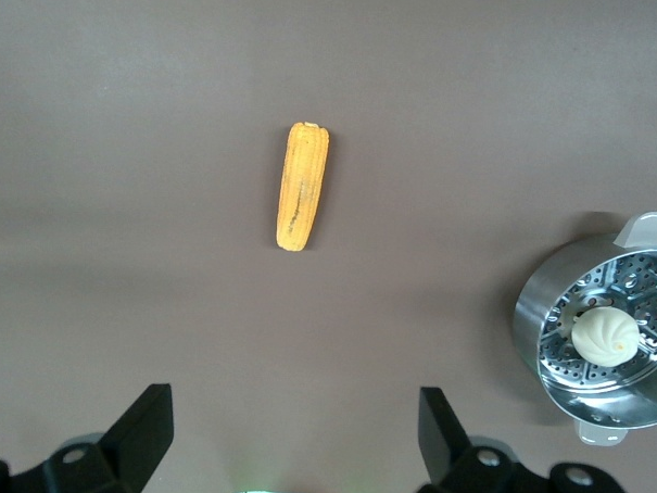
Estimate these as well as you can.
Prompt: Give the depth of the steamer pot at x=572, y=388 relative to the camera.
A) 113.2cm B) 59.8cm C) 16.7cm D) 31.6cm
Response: B

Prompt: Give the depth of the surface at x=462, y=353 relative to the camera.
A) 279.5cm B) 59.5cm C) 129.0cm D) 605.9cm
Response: B

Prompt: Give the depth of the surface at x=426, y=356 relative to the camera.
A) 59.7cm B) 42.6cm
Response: A

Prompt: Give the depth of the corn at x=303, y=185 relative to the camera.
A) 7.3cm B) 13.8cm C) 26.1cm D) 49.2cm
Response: D

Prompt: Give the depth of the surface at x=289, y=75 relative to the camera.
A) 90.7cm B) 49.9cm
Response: B

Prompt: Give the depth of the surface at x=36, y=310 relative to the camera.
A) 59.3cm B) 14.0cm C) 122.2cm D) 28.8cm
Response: A

